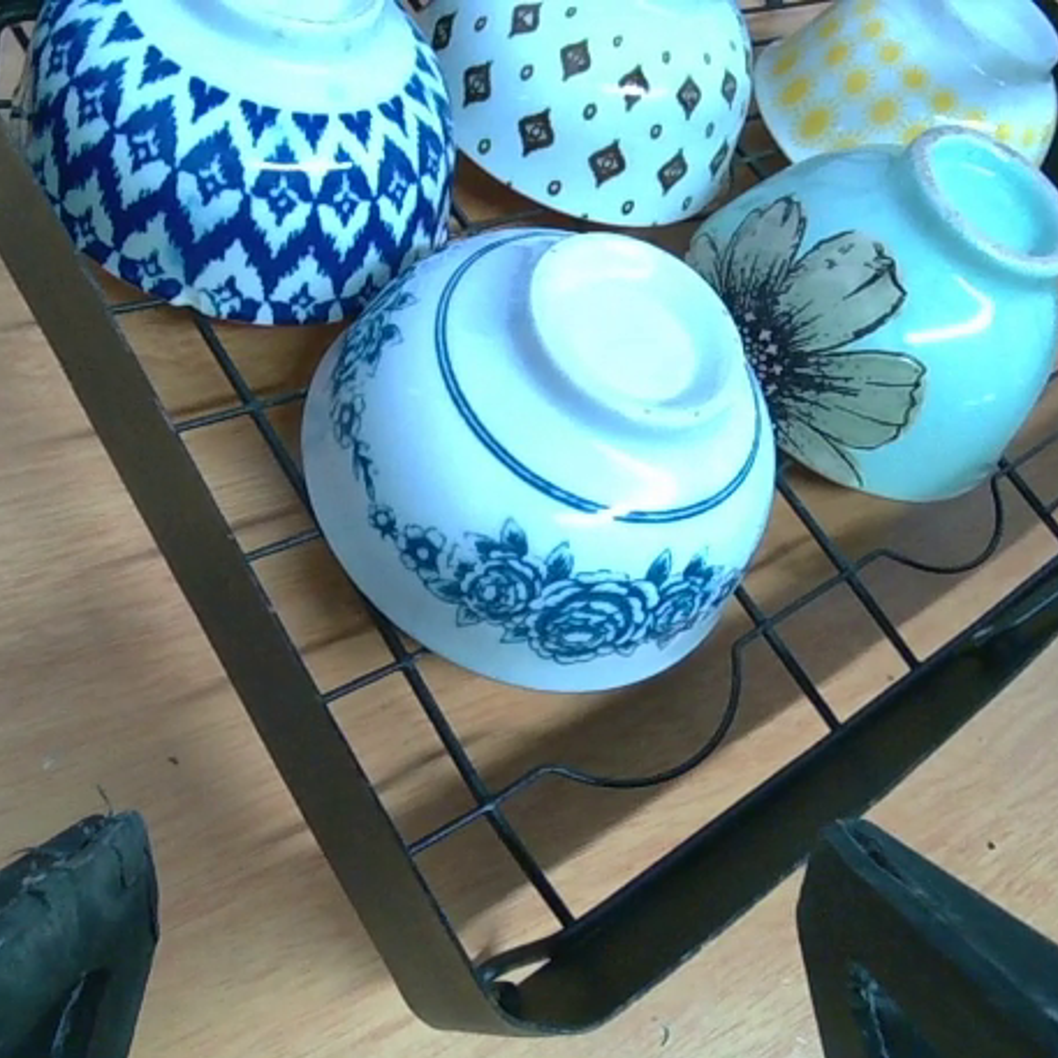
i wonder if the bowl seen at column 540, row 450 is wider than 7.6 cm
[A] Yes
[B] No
[A] Yes
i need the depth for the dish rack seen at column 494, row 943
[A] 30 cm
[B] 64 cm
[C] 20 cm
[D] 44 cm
[C] 20 cm
